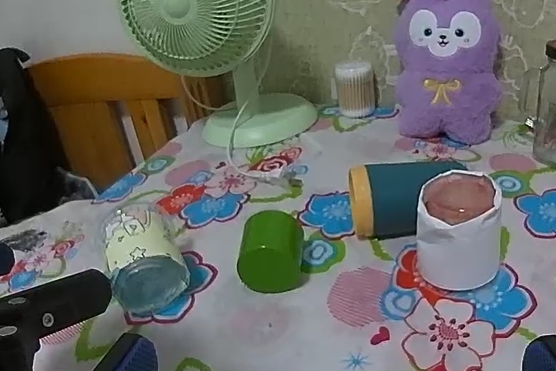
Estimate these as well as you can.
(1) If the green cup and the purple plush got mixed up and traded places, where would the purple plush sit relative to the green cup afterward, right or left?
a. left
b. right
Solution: a. left
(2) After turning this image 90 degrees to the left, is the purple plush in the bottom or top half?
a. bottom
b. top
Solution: b. top
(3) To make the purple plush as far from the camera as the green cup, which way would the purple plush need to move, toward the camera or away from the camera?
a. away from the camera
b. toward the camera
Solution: b. toward the camera
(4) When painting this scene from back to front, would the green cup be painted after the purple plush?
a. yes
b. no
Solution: a. yes
